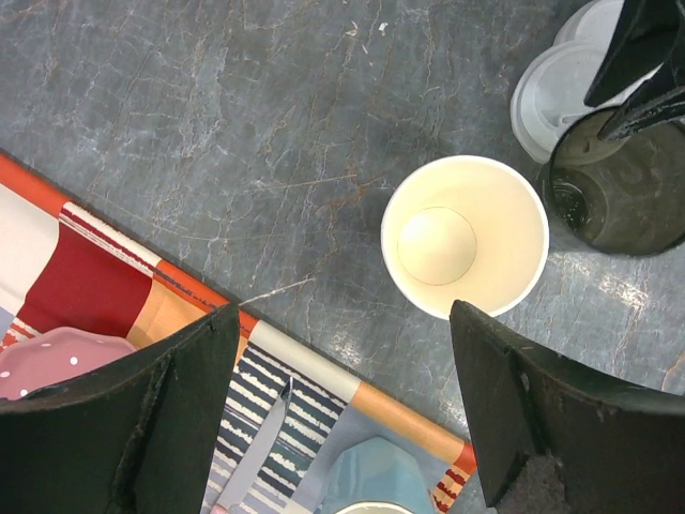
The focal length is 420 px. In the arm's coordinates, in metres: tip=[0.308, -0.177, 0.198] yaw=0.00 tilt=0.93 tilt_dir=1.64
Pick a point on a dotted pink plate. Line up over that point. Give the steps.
Dotted pink plate: pixel (62, 353)
Spot straight below the gripper: (371, 291)
Error right in the picture ~ -0.251 m
Error up in the picture ~ -0.049 m
Picture right, in the arm's axes = (cos(yaw), sin(yaw)) = (cos(0.00), sin(0.00)) = (1.000, 0.000)
Picture up, in the arm's axes = (-sin(yaw), cos(yaw)) = (0.000, 1.000)
Move = error right * picture right + error up * picture up = -0.251 * (1.000, 0.000) + (-0.049) * (0.000, 1.000) = (-0.251, -0.049) m
Target = tip + move = (0.308, -0.177) + (-0.251, -0.049) = (0.057, -0.226) m
Distance to move = sqrt((-0.251)**2 + (-0.049)**2) = 0.256 m
Lined up already (within 0.02 m)? 0.256 >= 0.02, so no
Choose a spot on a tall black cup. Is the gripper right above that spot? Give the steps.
Tall black cup: pixel (612, 195)
Spot straight below the gripper: (371, 291)
Error right in the picture ~ 0.182 m
Error up in the picture ~ 0.071 m
Picture right, in the arm's axes = (cos(yaw), sin(yaw)) = (cos(0.00), sin(0.00)) = (1.000, 0.000)
Picture up, in the arm's axes = (-sin(yaw), cos(yaw)) = (0.000, 1.000)
Move = error right * picture right + error up * picture up = 0.182 * (1.000, 0.000) + 0.071 * (0.000, 1.000) = (0.182, 0.071) m
Target = tip + move = (0.308, -0.177) + (0.182, 0.071) = (0.490, -0.106) m
Distance to move = sqrt(0.182**2 + 0.071**2) = 0.195 m
Lined up (within 0.02 m)? 0.195 >= 0.02, so no
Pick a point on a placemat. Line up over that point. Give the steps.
Placemat: pixel (72, 272)
Spot straight below the gripper: (371, 291)
Error right in the picture ~ -0.249 m
Error up in the picture ~ 0.017 m
Picture right, in the arm's axes = (cos(yaw), sin(yaw)) = (cos(0.00), sin(0.00)) = (1.000, 0.000)
Picture up, in the arm's axes = (-sin(yaw), cos(yaw)) = (0.000, 1.000)
Move = error right * picture right + error up * picture up = -0.249 * (1.000, 0.000) + 0.017 * (0.000, 1.000) = (-0.249, 0.017) m
Target = tip + move = (0.308, -0.177) + (-0.249, 0.017) = (0.059, -0.160) m
Distance to move = sqrt((-0.249)**2 + 0.017**2) = 0.250 m
Lined up already (within 0.02 m)? 0.250 >= 0.02, so no
